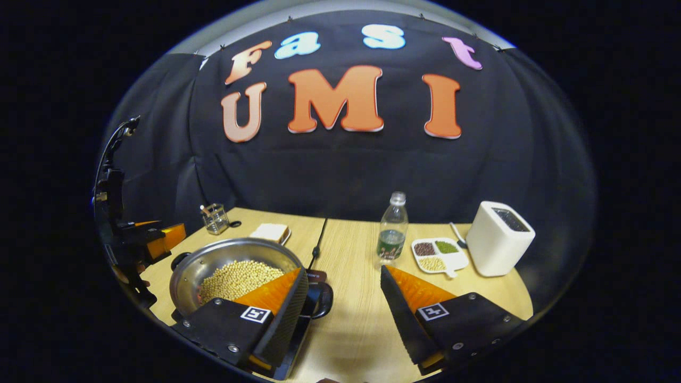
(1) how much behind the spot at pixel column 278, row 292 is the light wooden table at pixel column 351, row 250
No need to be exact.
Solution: 37 cm
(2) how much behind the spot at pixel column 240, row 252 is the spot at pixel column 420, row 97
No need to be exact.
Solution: 18 cm
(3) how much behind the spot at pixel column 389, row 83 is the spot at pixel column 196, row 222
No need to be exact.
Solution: 23 cm
